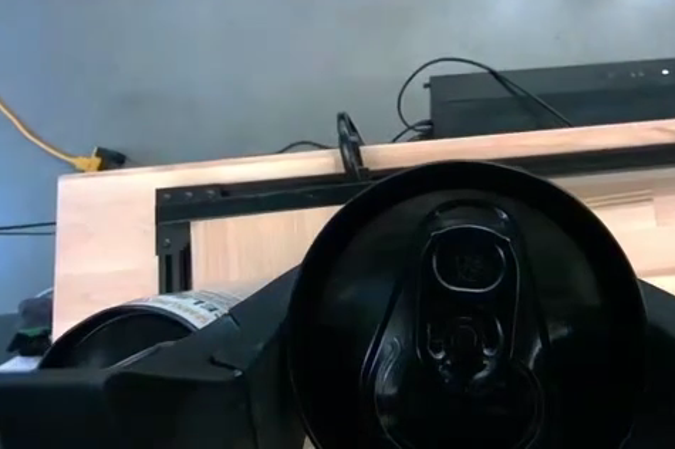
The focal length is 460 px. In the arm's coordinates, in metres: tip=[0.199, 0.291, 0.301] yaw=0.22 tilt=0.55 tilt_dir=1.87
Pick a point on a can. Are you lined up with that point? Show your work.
Can: pixel (468, 310)
Where the gripper would land: (449, 277)
Error right in the picture ≈ 0.002 m
Error up in the picture ≈ -0.007 m
Picture right, in the arm's axes = (cos(yaw), sin(yaw)) = (cos(0.22), sin(0.22)) = (0.976, 0.218)
Picture up, in the arm's axes = (-sin(yaw), cos(yaw)) = (-0.218, 0.976)
Move = error right × picture right + error up × picture up = 0.002 × (0.976, 0.218) + (-0.007) × (-0.218, 0.976) = (0.003, -0.006) m
New position = tip + move = (0.199, 0.291) + (0.003, -0.006) = (0.202, 0.285) m
Distance to move = √(0.003² + (-0.006)²) = 0.007 m
Lined up (within 0.02 m)? 0.007 < 0.02, so yes
